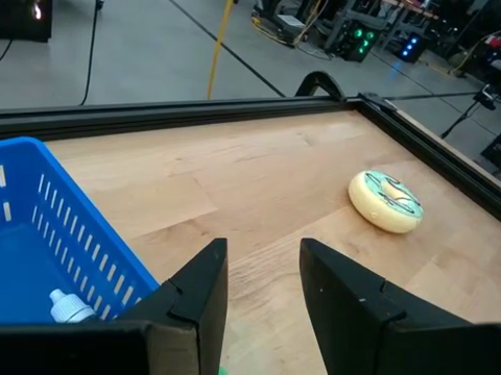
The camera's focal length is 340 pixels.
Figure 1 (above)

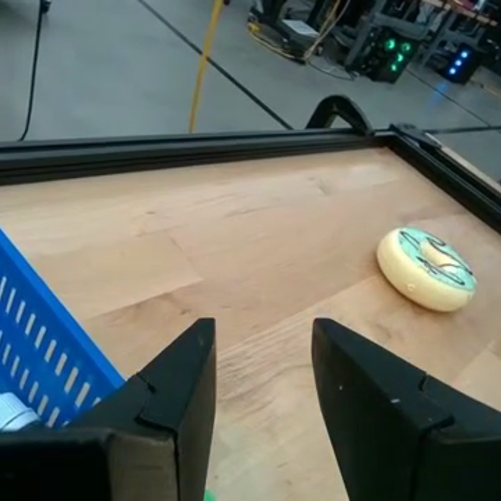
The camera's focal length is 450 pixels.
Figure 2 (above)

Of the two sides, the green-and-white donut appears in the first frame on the right.
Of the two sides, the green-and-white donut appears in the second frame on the right.
